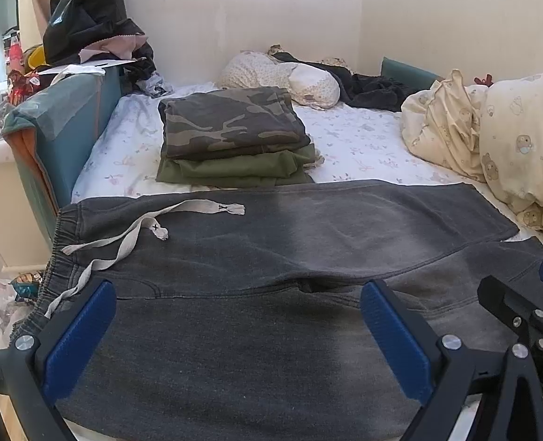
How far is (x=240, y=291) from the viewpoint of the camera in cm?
34.2

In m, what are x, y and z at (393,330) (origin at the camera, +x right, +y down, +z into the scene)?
(0.042, 0.037, 0.087)

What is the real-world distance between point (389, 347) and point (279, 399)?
0.720 ft

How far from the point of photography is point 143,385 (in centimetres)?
24.4

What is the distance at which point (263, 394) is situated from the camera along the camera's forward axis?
259 millimetres

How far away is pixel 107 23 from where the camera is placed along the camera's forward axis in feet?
2.55

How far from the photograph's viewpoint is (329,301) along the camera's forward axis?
337 mm

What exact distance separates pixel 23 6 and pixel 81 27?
2.072 ft

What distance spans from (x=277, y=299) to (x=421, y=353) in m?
0.28

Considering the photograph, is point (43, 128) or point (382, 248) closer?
point (43, 128)

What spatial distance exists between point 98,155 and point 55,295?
399mm

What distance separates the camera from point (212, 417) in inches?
9.07

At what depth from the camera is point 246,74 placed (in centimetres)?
125.0

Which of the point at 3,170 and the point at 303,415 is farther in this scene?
the point at 3,170

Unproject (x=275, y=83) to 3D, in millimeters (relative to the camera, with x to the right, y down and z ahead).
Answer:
(30, -611, 1201)

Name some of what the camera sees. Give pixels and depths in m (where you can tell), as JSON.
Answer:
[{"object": "crumpled dark garment", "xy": [367, 86], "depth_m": 1.259}, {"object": "bed", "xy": [353, 140], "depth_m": 0.850}, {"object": "pillow", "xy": [283, 76], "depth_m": 1.189}, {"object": "cream duvet", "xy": [517, 144]}]

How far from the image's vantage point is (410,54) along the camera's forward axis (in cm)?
129.8
